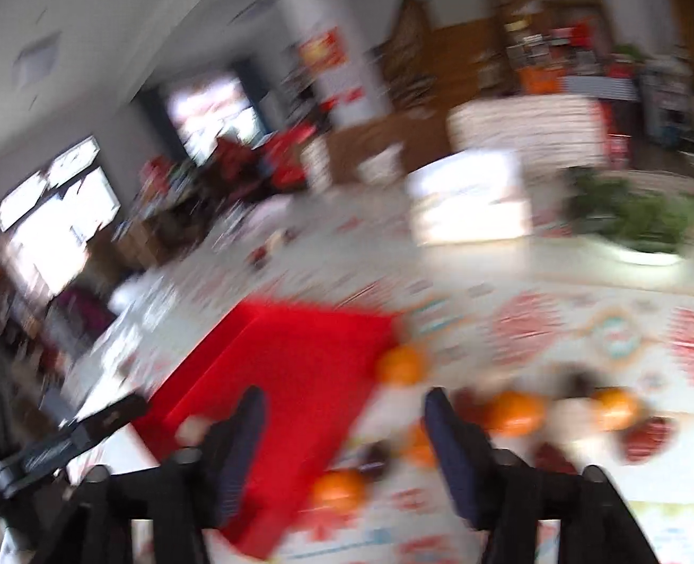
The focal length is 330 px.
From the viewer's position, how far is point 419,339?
29.8cm

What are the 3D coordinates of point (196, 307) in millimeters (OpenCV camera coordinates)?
(-272, 42, 547)

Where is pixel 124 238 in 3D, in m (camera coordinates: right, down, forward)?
(-3.180, -0.683, 3.858)

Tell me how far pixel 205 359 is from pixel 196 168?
372.3 centimetres

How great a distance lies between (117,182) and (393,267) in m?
5.510

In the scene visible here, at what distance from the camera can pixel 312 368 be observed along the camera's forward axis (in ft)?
1.021

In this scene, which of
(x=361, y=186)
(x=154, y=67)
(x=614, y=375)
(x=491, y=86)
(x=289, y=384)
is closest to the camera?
(x=614, y=375)

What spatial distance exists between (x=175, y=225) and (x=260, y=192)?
4.814 feet

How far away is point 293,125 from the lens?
2888 millimetres

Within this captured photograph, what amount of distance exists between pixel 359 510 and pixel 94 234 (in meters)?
5.333

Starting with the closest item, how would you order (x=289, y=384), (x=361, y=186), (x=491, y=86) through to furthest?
(x=289, y=384), (x=361, y=186), (x=491, y=86)

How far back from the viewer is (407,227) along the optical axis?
19.66 inches

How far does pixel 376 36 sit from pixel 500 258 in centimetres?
559.8

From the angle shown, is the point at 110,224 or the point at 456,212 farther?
the point at 110,224

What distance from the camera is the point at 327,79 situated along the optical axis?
2.355m

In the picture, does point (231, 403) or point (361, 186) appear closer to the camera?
point (231, 403)

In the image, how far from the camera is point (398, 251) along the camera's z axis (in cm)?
44.6

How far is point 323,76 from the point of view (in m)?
2.351

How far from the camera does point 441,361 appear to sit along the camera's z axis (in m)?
0.265

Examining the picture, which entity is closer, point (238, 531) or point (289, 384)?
point (238, 531)

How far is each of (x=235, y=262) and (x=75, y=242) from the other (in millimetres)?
4757

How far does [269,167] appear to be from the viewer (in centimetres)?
369.7

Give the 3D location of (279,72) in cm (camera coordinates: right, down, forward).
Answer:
(-146.8, -467.9, 602.8)
